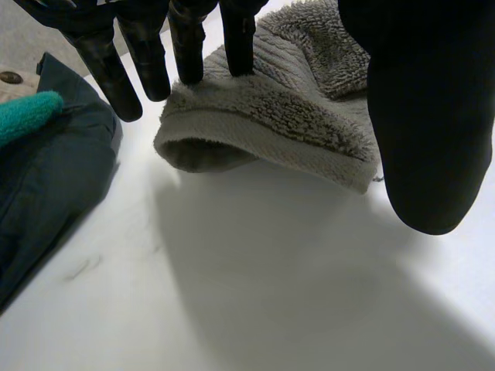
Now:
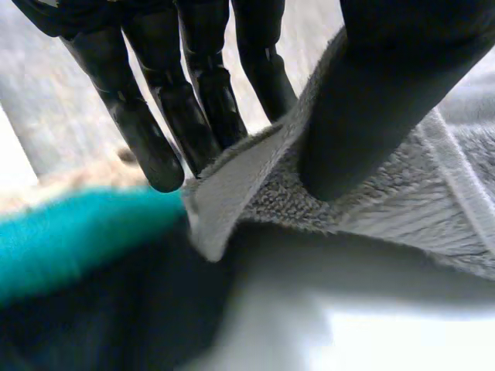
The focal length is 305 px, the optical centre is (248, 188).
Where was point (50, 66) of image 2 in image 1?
out of view
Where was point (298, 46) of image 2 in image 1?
out of view
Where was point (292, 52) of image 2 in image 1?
out of view
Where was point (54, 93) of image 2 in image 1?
out of view
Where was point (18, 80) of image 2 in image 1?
out of view
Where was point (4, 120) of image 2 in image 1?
out of view
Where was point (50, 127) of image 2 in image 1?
out of view
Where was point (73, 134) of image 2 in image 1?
out of view
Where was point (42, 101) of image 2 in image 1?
out of view
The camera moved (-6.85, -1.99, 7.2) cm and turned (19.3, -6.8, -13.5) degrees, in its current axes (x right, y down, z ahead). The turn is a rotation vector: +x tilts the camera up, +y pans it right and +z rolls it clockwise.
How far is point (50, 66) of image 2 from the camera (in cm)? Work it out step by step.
In image 1: out of view, so can't triangulate
Depth ~ 54.0 cm
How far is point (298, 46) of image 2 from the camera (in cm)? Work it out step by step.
In image 1: out of view, so can't triangulate
Depth ~ 61.5 cm
